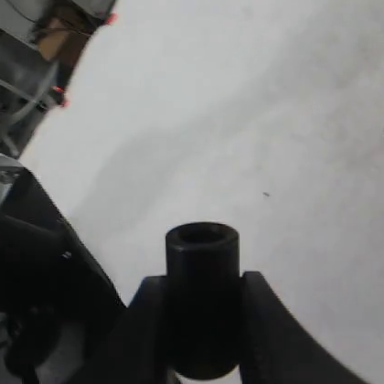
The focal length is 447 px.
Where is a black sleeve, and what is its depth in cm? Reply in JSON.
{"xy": [202, 254], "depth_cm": 10.2}
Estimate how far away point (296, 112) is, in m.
0.365
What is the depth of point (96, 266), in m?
0.475
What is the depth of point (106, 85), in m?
0.622
